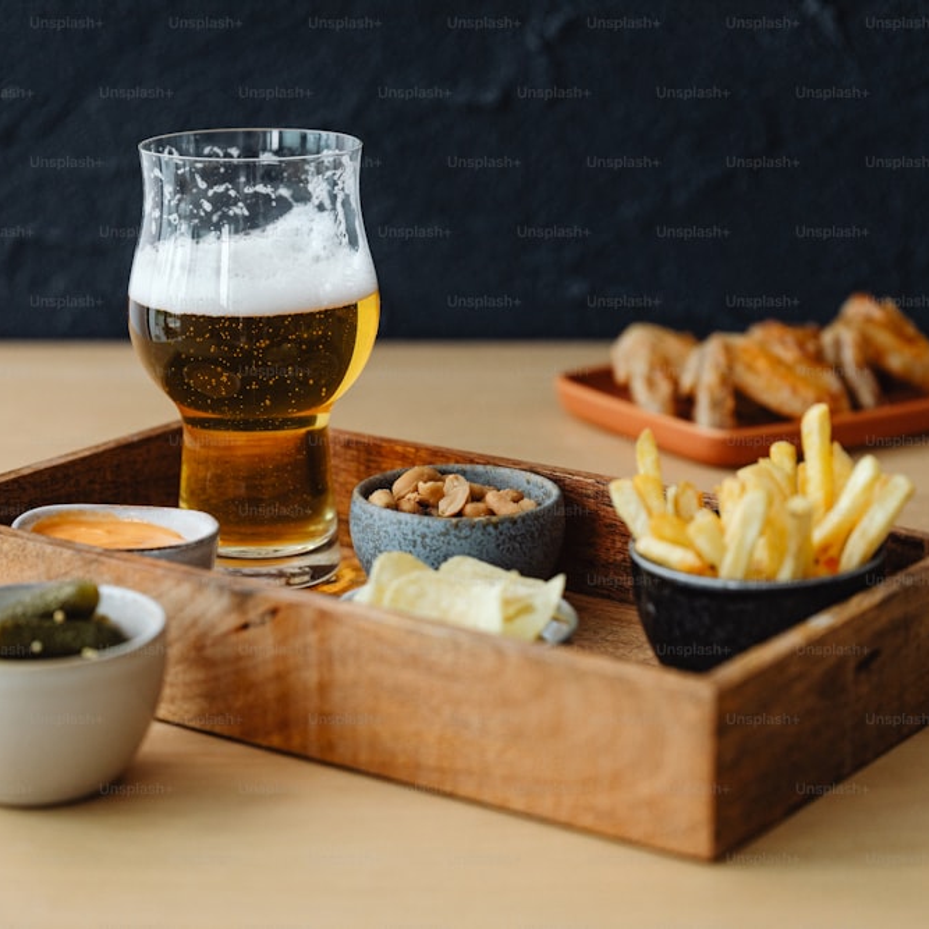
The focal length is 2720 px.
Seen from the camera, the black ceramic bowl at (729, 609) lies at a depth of 36.5 in.
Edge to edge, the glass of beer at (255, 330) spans 3.9 in.
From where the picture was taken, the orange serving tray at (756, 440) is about 52.2 in away.
